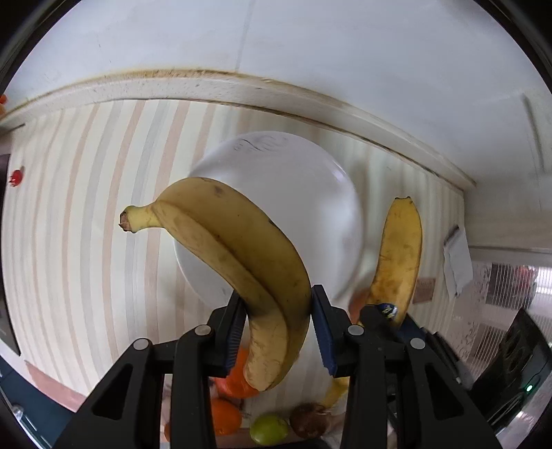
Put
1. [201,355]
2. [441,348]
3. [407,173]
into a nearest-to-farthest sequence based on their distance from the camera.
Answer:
[201,355] < [441,348] < [407,173]

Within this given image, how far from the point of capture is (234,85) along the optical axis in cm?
18.9

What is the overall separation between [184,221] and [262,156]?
163mm

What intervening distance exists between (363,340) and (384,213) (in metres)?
0.27

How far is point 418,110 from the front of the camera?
0.17 meters

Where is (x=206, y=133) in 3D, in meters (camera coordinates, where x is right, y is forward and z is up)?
(-0.085, 0.227, 0.125)

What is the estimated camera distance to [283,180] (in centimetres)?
23.9

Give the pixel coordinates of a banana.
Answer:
(242, 263)

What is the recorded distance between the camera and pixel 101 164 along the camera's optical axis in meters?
0.19

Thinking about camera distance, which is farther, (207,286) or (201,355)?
(207,286)

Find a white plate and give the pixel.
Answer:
(311, 214)

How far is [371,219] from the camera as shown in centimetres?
28.6

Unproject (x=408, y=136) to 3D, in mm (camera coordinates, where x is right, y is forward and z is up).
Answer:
(188, 234, 140)

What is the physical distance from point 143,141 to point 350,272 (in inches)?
11.93

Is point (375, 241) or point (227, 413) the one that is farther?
point (375, 241)

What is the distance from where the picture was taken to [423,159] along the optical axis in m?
0.28

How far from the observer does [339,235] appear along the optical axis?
0.25 meters

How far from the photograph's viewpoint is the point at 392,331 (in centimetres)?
12.1

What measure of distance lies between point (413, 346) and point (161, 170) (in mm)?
268
